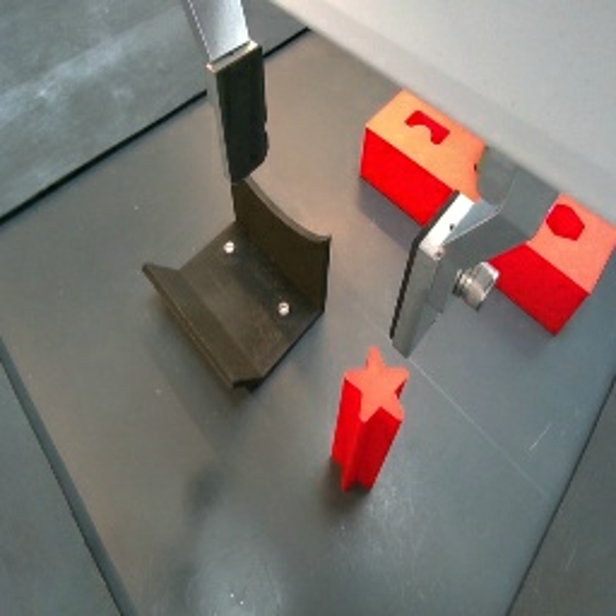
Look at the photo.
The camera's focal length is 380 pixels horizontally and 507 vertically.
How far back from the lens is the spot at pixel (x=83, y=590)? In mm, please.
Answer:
Depth: 230 millimetres.
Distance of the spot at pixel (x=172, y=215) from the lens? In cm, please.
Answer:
The depth is 39.3 centimetres.
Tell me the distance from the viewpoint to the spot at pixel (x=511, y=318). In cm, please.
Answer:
The camera is 34.1 centimetres from the spot at pixel (x=511, y=318).
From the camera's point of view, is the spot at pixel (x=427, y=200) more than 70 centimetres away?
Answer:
no
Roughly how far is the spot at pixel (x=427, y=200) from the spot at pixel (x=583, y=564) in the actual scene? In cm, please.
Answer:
24.8 centimetres
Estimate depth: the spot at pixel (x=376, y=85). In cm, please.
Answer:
Maybe 49.9 centimetres.
